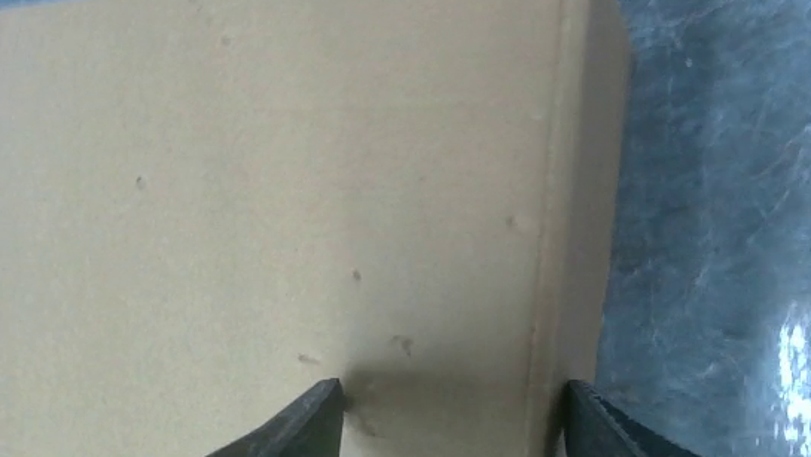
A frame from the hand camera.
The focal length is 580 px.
[request] Should the end effector go left or right so it's aligned with the box at (277, 180)?
[reply] Left
[request] would 3 cm of forward travel leave the gripper short of the box at (277, 180)
[reply] Yes
